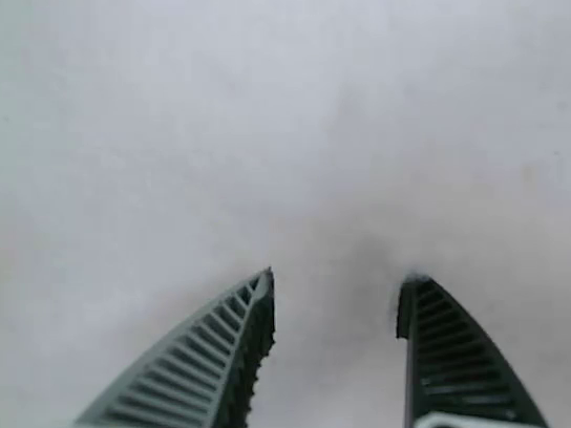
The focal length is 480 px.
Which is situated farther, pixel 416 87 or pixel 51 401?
pixel 51 401

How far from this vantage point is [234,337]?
4.66 inches

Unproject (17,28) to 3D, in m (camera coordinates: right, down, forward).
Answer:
(-0.060, -0.042, 0.107)

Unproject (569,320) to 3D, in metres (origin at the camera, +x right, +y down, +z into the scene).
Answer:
(0.082, 0.031, 0.139)

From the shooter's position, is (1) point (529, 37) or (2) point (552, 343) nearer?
(1) point (529, 37)

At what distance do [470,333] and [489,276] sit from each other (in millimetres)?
28

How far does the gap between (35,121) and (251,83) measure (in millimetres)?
55

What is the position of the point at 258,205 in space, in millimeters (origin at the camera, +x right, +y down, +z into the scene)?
(-7, -2, 132)

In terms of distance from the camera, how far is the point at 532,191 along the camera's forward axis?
127 millimetres

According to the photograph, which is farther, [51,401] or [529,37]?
[51,401]

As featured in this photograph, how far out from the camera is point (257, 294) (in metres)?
0.132

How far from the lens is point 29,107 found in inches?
4.56

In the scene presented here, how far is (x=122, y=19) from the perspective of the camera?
10.5cm

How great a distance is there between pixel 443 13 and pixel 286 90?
3.8cm

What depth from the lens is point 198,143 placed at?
12.3cm

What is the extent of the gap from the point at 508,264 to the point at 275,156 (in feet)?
0.236

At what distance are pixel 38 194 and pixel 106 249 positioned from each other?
24 millimetres

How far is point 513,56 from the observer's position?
0.107m

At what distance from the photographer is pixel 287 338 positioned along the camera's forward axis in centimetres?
14.6

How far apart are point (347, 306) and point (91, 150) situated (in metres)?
0.083

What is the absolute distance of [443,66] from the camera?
0.364 ft
